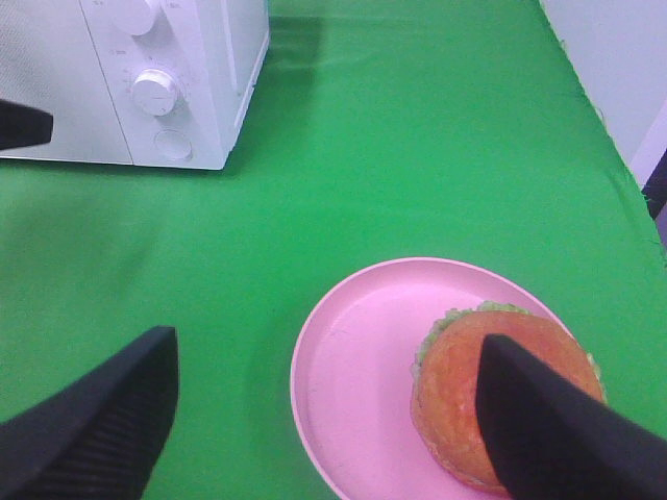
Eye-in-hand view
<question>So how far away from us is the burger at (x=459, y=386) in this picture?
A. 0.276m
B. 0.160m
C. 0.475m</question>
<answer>A</answer>
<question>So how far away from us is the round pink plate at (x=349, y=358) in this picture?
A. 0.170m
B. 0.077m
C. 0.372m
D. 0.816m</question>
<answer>C</answer>
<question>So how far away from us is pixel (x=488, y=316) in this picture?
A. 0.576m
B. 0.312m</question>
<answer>B</answer>
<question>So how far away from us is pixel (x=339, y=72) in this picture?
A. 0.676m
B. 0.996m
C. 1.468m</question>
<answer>A</answer>
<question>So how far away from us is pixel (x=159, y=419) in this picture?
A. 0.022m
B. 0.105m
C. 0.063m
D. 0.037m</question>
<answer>B</answer>
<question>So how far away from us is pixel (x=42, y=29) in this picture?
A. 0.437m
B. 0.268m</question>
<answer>A</answer>
